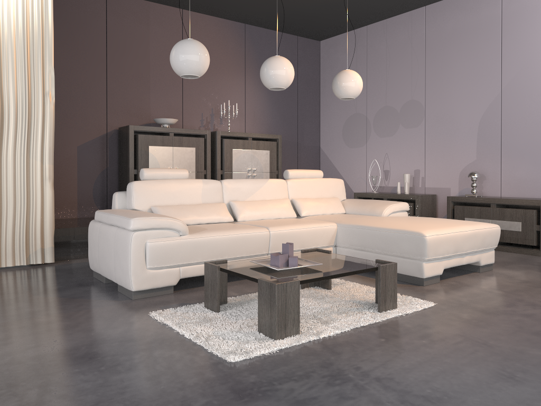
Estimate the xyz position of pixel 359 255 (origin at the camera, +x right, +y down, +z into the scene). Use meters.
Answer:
(0.73, 0.62, 3.83)

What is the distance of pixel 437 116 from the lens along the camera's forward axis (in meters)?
5.96

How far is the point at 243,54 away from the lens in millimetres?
6800

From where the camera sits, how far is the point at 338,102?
7.37m

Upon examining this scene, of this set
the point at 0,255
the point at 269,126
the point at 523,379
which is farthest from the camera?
the point at 269,126

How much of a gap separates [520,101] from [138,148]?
4.32 metres

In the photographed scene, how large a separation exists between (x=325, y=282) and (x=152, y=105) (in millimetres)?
3709

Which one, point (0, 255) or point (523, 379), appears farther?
point (0, 255)

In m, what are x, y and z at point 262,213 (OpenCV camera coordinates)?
(-0.07, 0.30, 4.17)

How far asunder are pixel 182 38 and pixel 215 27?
0.56m

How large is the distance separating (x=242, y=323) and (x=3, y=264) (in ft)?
8.47

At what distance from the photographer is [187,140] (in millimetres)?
5814

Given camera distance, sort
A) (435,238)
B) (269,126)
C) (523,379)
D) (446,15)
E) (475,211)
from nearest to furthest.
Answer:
(523,379), (435,238), (475,211), (446,15), (269,126)

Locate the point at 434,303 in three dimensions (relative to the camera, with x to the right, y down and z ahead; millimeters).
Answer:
(1022, 770, 2923)

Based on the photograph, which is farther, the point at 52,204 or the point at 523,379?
the point at 52,204

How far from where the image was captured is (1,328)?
244 centimetres

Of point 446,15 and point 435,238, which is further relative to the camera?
point 446,15

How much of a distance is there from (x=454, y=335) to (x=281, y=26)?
18.3ft

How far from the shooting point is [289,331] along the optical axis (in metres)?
2.28

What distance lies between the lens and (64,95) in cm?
534

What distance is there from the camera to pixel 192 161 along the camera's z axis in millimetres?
5856

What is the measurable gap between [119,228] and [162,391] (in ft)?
5.34

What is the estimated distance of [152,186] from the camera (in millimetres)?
3742
